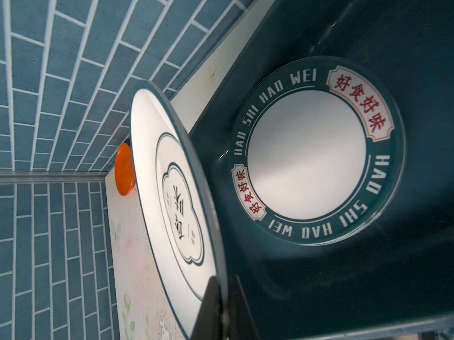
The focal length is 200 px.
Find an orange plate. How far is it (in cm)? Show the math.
Location: (124, 173)
Edges: (122, 144), (126, 194)
Apparent size = √((126 - 122)² + (194 - 144)²) = 50 px
True size ≈ 14.7 cm
Depth = focal length × true size / apparent size = 200 × 14.7 / 50 = 58.8 cm
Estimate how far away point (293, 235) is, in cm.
21.2
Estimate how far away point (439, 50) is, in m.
0.161
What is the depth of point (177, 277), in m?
0.187
